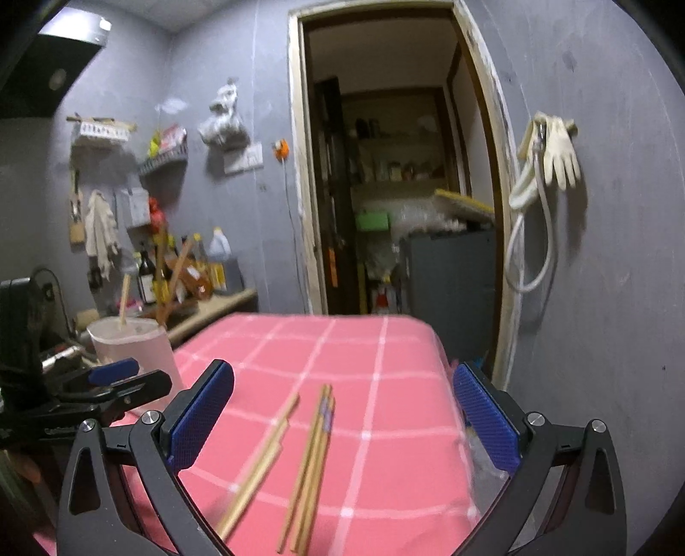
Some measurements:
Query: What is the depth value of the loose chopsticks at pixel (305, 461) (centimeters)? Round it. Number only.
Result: 21
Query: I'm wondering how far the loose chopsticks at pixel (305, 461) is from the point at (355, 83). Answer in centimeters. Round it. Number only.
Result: 238
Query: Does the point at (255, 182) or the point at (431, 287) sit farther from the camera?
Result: point at (431, 287)
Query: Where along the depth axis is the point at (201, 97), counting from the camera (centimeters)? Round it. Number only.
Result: 83
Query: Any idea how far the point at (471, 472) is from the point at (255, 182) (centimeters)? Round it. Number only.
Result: 99
